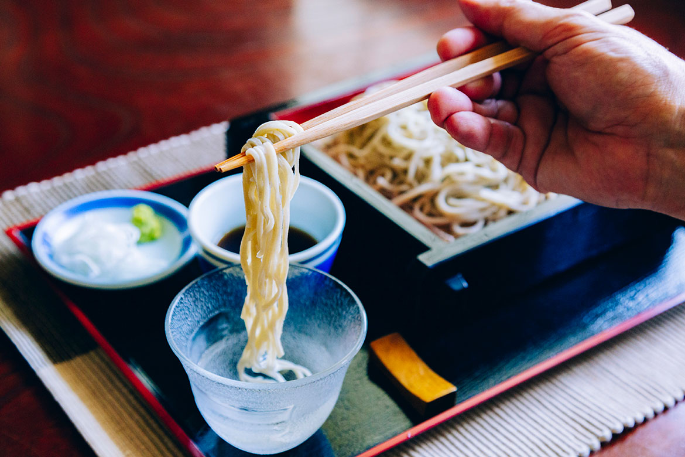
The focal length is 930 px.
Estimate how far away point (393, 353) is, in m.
0.490
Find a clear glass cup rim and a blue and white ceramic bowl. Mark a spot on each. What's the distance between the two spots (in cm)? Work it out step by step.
Clear glass cup rim: pixel (270, 384), depth ≈ 41.4 cm
Blue and white ceramic bowl: pixel (116, 214), depth ≈ 57.2 cm
Difference across the image ≈ 13.2 cm
Depth difference = 57.2 − 41.4 = 15.8 cm
Total distance = √(difference across the image² + depth difference²) = √(13.2² + 15.8²) = 20.6 cm
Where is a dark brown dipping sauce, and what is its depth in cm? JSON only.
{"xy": [293, 239], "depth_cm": 54.2}
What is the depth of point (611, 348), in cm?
52.0
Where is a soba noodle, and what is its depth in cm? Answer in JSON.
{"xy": [266, 252], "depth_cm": 45.3}
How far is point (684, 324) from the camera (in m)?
0.535
